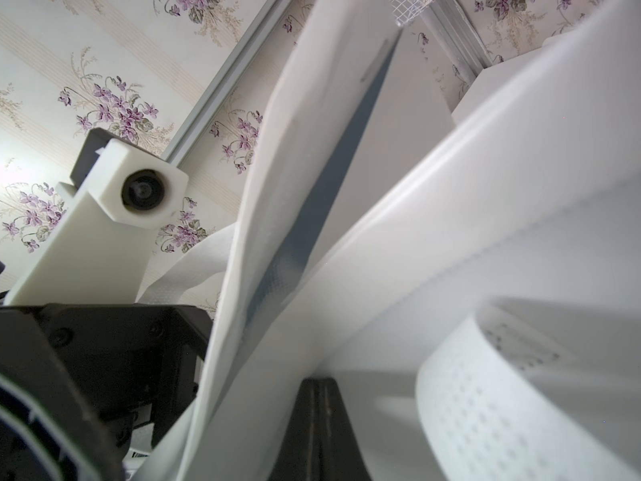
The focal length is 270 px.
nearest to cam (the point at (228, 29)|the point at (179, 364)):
The point at (179, 364).
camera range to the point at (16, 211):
440 mm.
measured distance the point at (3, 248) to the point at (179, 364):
575 mm.
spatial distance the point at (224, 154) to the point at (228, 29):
199 mm.
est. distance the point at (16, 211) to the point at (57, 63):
237 mm.
